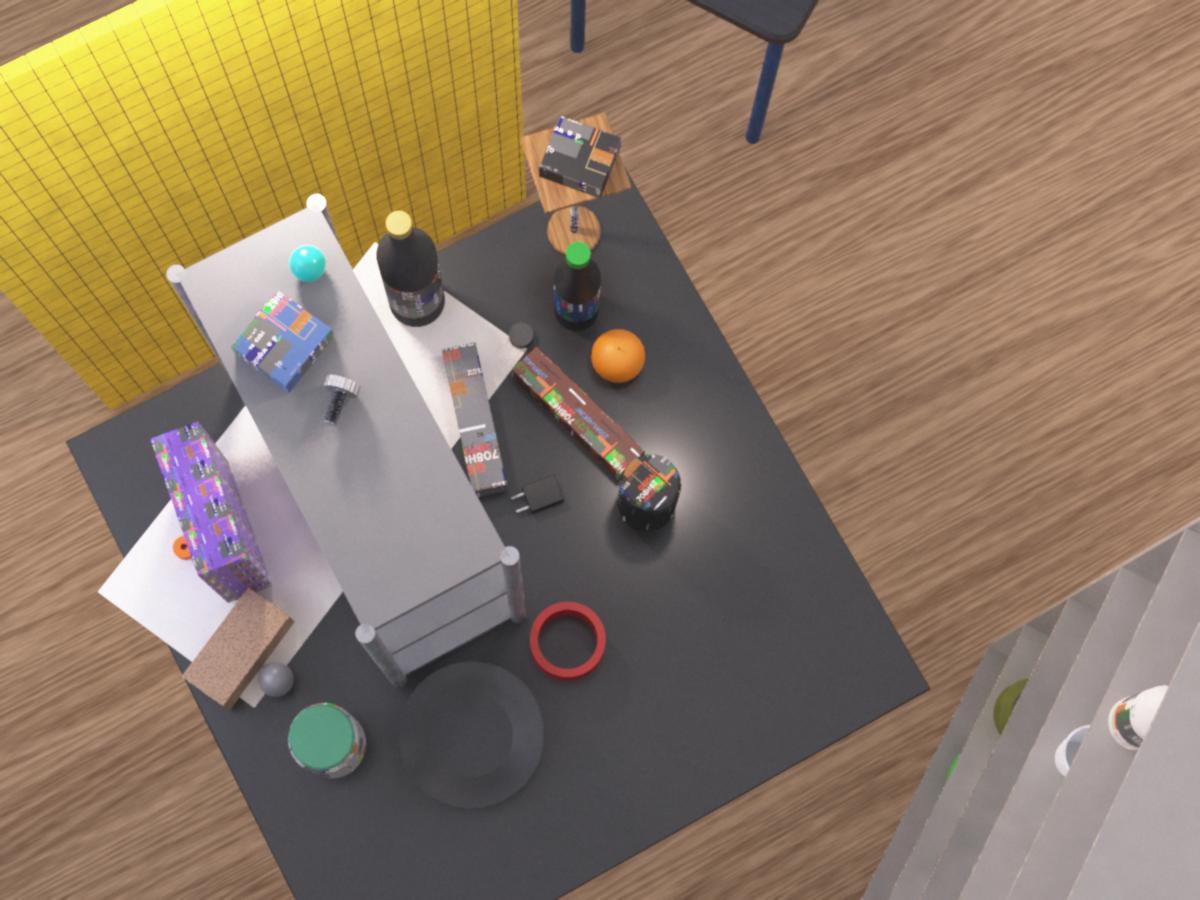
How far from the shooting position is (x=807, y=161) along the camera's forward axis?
141.83 inches

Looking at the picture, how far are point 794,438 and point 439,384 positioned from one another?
1.098 metres

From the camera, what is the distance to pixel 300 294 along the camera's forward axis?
210.8cm

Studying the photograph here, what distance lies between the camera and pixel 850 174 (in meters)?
3.598

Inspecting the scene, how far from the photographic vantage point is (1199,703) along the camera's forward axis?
6.549 feet

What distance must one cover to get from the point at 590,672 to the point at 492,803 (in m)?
0.207

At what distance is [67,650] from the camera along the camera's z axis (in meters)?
3.360

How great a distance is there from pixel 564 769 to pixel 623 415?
1.550 feet

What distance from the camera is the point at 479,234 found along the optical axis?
259.3cm

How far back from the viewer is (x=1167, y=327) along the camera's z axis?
3.542 metres

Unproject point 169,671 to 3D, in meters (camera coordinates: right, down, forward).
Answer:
(-0.758, 0.390, 3.356)

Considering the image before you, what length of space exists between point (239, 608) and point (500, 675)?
34.2 cm

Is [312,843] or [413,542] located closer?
[413,542]

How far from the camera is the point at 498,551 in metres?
2.046

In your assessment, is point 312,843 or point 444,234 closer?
point 312,843

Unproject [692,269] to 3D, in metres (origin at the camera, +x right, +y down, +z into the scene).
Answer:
(0.172, -0.336, 3.548)

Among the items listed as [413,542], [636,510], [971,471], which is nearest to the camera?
[413,542]

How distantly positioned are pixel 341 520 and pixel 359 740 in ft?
1.342

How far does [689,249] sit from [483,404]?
3.782ft

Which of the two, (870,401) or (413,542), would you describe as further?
(870,401)

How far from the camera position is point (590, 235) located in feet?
8.488

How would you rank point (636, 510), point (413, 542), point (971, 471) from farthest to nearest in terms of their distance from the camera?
1. point (971, 471)
2. point (636, 510)
3. point (413, 542)

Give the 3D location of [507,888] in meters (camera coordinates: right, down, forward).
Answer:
(-0.116, 0.551, 2.393)
